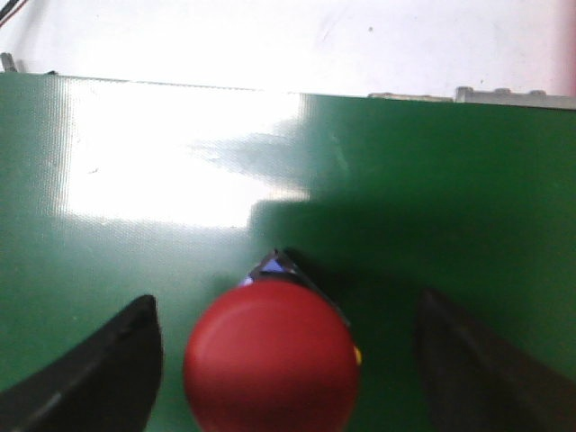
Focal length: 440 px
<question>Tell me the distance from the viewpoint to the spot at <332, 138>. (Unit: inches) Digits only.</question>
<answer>6.9</answer>
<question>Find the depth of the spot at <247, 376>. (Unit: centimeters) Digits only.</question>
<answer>9.1</answer>
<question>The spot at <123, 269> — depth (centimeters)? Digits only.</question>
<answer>17.5</answer>
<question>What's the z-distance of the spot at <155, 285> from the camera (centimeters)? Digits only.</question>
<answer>17.4</answer>
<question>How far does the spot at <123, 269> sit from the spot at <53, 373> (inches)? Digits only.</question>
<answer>3.9</answer>
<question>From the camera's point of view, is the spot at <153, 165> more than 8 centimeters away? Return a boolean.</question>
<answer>true</answer>
